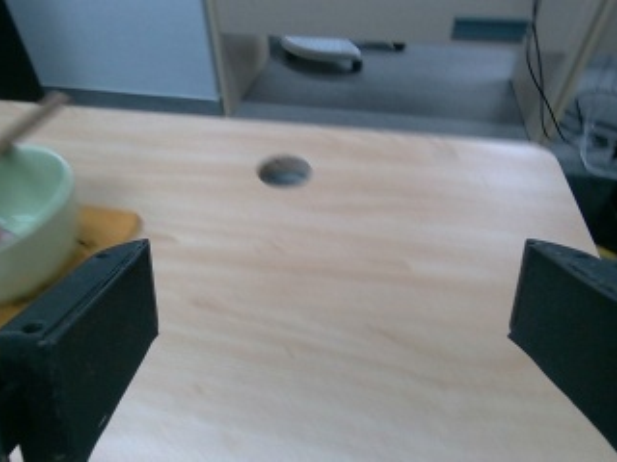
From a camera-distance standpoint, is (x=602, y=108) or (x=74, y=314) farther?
(x=602, y=108)

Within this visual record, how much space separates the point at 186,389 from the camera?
23.6 centimetres

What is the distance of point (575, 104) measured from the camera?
5.065 feet

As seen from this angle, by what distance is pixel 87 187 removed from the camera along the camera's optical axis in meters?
0.372

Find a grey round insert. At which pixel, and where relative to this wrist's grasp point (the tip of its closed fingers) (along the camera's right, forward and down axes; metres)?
[286, 170], offset (-0.027, 0.280, -0.065)

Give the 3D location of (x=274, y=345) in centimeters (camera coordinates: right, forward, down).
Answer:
(-2.1, 25.7, 7.1)

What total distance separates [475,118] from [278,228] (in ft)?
4.958

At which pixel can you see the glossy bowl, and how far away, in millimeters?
(24, 255), 239 millimeters

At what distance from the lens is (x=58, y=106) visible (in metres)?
0.336

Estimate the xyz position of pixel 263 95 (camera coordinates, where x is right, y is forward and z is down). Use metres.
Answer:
(-0.195, 1.781, -0.581)

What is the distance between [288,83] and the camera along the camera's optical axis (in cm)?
185.4

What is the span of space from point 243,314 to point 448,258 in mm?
153

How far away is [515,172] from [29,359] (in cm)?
40.6

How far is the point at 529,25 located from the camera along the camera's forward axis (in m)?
1.248

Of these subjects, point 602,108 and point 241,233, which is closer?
point 241,233

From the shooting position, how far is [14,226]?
0.308m

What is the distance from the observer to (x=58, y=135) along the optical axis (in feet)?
1.429

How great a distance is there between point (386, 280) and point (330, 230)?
2.48 inches

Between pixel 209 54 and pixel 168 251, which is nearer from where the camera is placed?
pixel 168 251
